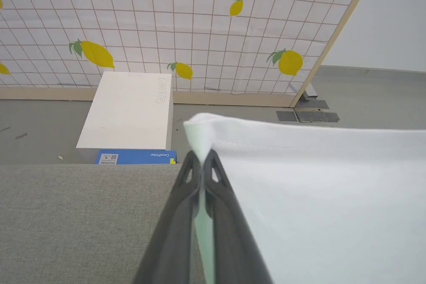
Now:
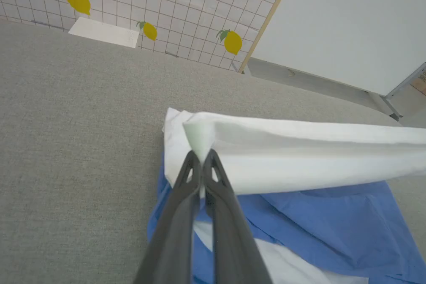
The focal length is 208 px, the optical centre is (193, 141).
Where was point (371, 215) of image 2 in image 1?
out of view
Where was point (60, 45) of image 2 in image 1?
[64, 224]
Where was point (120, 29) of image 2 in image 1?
[150, 76]
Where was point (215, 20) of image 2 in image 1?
[265, 42]
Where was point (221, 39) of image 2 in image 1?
[274, 61]
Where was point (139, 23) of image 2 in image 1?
[171, 65]
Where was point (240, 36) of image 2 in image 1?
[300, 53]
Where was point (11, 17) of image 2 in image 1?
[37, 85]
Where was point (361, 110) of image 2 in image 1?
out of view
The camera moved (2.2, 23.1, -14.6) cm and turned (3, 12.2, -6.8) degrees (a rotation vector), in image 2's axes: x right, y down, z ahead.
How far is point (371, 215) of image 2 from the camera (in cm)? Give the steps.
Same point in image 1: out of view, so can't triangulate
Estimated depth: about 26.1 cm
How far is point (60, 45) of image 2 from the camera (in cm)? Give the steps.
Same point in image 1: (64, 224)
Lens distortion: small
Without the rotation = (64, 224) rotated by (-3, -12.2, 6.8) degrees = (-25, 232)
Shift in y = 232 - 45 = 187 px
Pixels from centre = 232 - 141 = 91 px
Depth = (focal length * move down - pixels from centre * move ahead) / shift = (208 * 23.1 - 91 * (-14.6)) / 187 = (4804.8 - (-1328.6)) / 187 = 6133.4 / 187 = 32.8 cm
